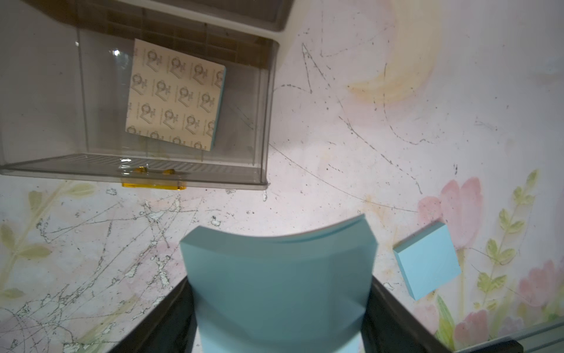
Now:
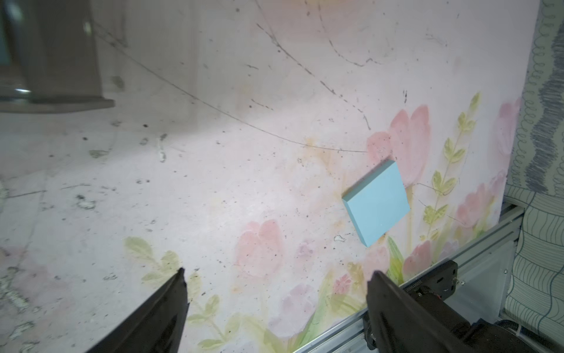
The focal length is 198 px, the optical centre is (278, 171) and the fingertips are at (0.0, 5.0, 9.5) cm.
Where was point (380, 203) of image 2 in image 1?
[430, 260]
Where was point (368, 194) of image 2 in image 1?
[417, 249]
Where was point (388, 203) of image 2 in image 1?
[438, 261]
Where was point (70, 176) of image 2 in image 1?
[212, 203]
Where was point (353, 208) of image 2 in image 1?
[403, 260]
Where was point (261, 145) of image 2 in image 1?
[331, 197]
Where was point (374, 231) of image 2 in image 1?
[423, 287]
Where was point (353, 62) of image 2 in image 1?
[408, 142]
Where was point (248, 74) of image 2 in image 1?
[328, 148]
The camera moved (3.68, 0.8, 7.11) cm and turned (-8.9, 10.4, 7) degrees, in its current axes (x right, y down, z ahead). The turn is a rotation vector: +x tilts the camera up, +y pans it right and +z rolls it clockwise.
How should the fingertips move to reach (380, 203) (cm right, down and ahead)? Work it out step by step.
Match in image 1: (430, 260)
Lens distortion: small
With the camera's turn undone = (430, 260) rotated by (8.9, -10.4, -7) degrees = (380, 204)
Disparity in y = 204 - 203 = 1 px, too small to triangulate
Depth ≈ 24.3 cm
Right of the camera ≈ 12.6 cm
Down from the camera ≈ 3.6 cm
From the fingertips = (right, down, depth) - fingertips = (12.6, 3.6, 24.3) - (0.0, 5.0, 9.5) = (12.6, -1.4, 14.8) cm
Between the fingers? no
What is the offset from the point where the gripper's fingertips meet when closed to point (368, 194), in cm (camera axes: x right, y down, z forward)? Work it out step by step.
Match in image 1: (417, 249)
Lens distortion: small
With the camera's turn undone = (417, 249) rotated by (8.9, -10.4, -7) degrees = (370, 197)
Disparity in y = 197 - 194 = 3 px, too small to triangulate
Depth ≈ 23.3 cm
Right of the camera ≈ 10.5 cm
Down from the camera ≈ 2.5 cm
From the fingertips = (right, down, depth) - fingertips = (10.5, 2.5, 23.3) - (0.0, 5.0, 9.5) = (10.5, -2.5, 13.8) cm
Between the fingers? no
